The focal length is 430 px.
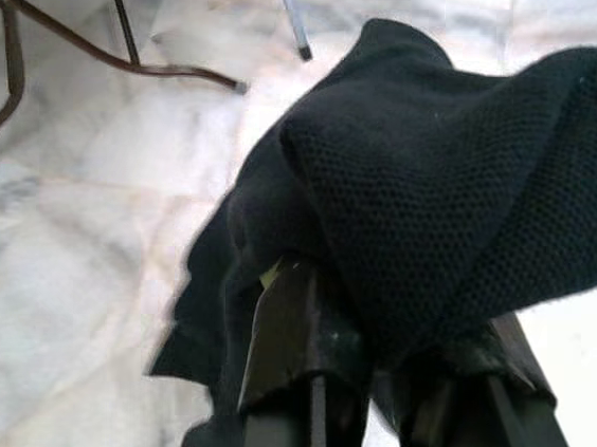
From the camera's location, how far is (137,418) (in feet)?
2.223

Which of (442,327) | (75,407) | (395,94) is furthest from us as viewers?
(75,407)

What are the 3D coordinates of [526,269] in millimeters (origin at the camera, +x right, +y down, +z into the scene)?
(30, 6, 54)

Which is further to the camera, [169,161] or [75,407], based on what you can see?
[169,161]

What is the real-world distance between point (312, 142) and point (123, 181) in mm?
907

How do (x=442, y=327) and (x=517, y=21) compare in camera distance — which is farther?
(x=517, y=21)

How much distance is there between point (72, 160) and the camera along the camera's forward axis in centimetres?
92.7

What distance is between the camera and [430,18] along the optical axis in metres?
0.986

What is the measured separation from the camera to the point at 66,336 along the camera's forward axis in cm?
77.1

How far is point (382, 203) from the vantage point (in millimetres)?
55

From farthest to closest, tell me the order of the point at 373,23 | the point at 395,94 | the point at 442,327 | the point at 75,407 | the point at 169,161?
1. the point at 169,161
2. the point at 75,407
3. the point at 373,23
4. the point at 395,94
5. the point at 442,327

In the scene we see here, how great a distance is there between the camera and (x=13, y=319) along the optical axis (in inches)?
31.73

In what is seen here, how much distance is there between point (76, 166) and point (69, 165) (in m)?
0.018

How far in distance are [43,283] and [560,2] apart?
1265 mm

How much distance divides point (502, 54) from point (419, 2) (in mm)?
248

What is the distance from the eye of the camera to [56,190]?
901 mm

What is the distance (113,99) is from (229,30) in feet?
1.070

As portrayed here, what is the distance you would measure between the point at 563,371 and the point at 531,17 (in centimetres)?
77.8

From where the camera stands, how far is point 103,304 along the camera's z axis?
0.785 metres

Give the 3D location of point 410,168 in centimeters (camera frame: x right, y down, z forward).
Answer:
(1.5, -0.7, 5.7)

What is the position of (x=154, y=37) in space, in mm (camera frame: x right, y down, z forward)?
(-363, -469, 1081)

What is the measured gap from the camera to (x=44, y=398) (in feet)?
2.369

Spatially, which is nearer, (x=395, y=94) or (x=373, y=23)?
(x=395, y=94)
